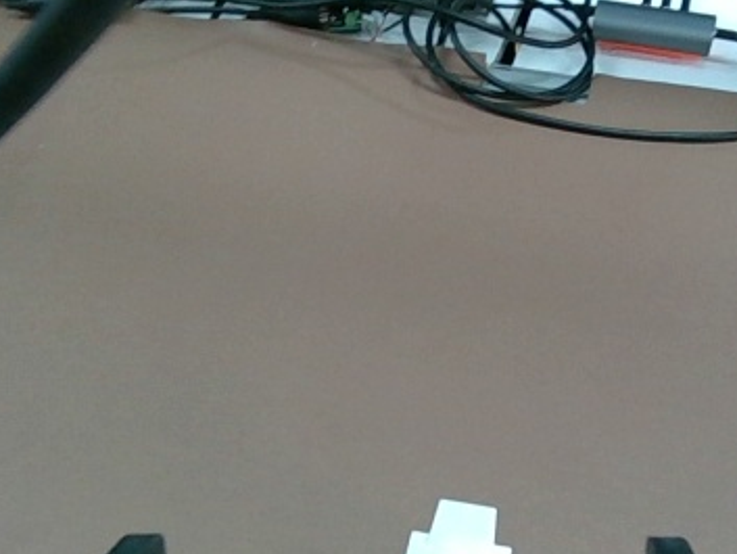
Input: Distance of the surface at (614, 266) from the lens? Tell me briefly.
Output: Depth: 452 mm.
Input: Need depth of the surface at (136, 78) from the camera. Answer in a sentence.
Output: The camera is 614 mm from the surface at (136, 78).
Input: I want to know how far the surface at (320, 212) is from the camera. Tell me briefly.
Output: 499 mm, roughly.
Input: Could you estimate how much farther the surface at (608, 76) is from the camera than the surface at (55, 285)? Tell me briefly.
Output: 124 mm more distance.
